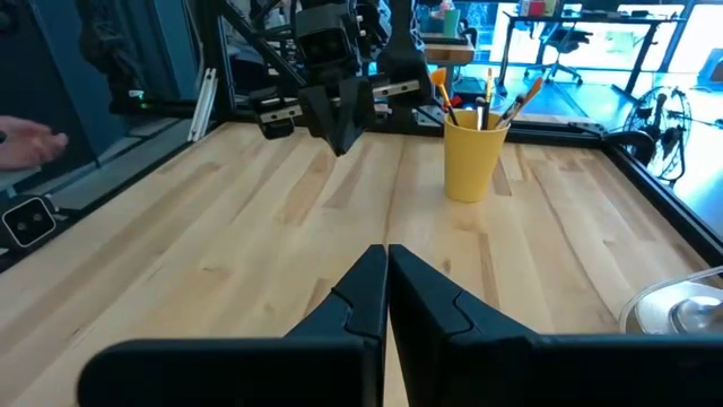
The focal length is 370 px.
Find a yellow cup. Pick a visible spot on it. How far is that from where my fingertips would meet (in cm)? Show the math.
Where the fingertips would meet: at (395, 264), depth: about 10.9 cm
Yellow cup: at (472, 147), depth: about 44.9 cm
Forward = object depth - fingertip depth = 44.9 - 10.9 = 34.0 cm
Right of the fingertips: about 12.7 cm
Down from the fingertips: about -8.4 cm
Total distance = sqrt(forward^2 + right^2 + down^2) = sqrt(34.0^2 + 12.7^2 + (-8.4)^2) = 37.3 cm
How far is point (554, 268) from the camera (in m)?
0.383
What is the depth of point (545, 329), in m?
0.315
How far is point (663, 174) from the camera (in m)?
2.240
